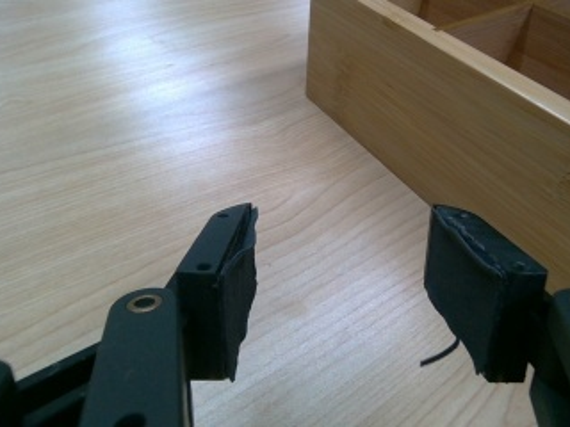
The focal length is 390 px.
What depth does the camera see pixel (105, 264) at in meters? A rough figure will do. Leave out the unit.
0.17
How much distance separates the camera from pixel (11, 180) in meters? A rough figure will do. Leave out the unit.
0.21
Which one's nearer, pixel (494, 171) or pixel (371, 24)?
pixel (494, 171)
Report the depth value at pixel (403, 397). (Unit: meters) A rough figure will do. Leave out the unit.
0.14
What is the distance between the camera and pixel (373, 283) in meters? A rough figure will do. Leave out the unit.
0.17
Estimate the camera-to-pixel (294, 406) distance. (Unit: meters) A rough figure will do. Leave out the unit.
0.14
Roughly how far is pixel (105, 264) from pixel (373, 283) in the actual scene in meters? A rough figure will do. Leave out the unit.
0.12
